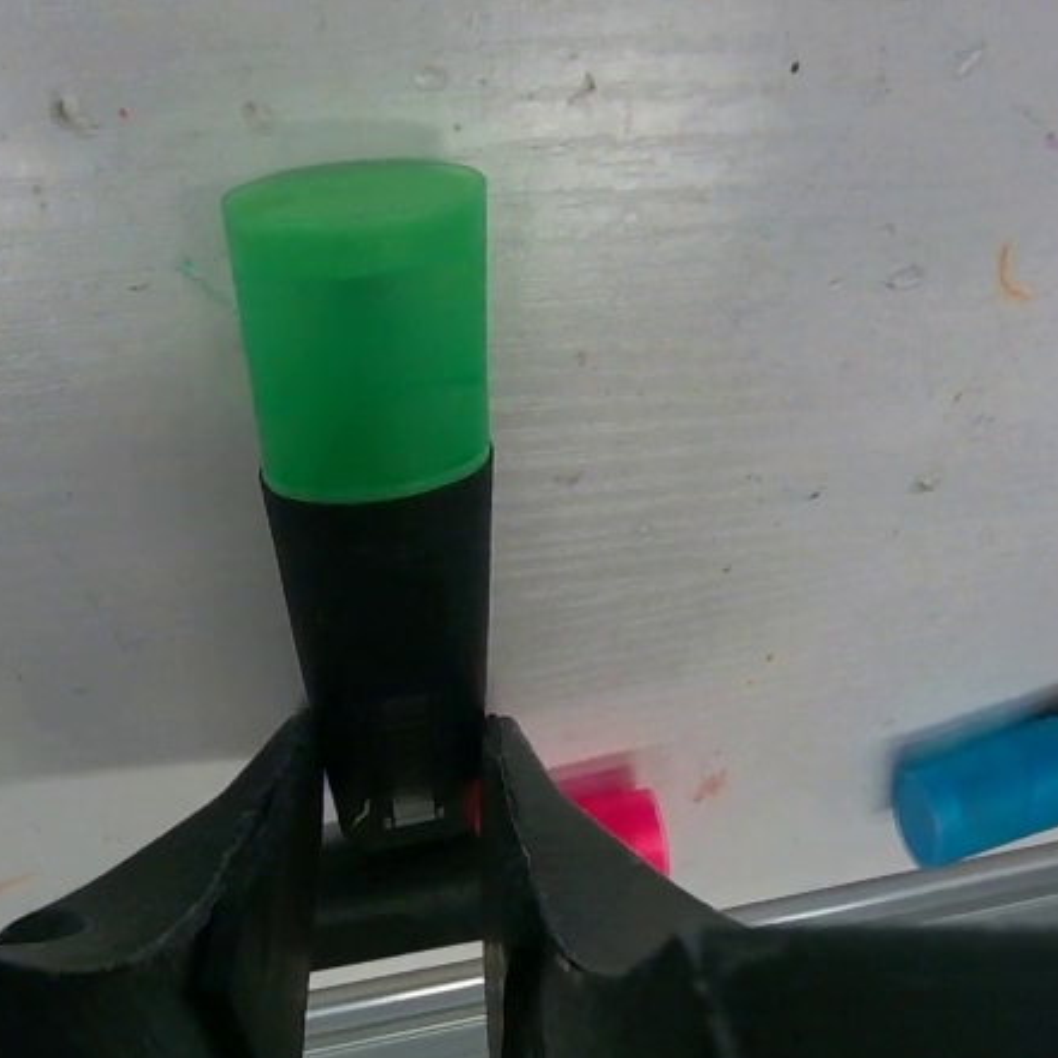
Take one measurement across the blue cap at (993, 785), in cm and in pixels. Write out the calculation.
Physical size ≈ 2.2 cm
Endpoints: (981, 735), (1007, 840)
Apparent size = √((1007 - 981)² + (840 - 735)²) = 108 px
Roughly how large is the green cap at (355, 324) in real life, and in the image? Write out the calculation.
Physical size ≈ 3.6 cm
Endpoints: (354, 164), (358, 502)
Apparent size = √((358 - 354)² + (502 - 164)²) = 338 px
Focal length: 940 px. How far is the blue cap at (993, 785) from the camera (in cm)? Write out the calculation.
Depth = focal length · physical size / apparent size = 940 · 2.2 / 108 = 19.1 cm
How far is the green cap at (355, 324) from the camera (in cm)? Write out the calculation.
Depth = focal length · physical size / apparent size = 940 · 3.6 / 338 = 10.0 cm
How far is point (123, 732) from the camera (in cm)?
14.6
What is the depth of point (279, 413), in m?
0.104
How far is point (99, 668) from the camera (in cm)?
13.7
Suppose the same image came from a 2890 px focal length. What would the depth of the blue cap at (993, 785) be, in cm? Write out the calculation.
Depth = focal length · physical size / apparent size = 2890 · 2.2 / 108 = 58.9 cm
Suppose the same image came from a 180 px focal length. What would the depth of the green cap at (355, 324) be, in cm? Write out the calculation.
Depth = focal length · physical size / apparent size = 180 · 3.6 / 338 = 1.9 cm
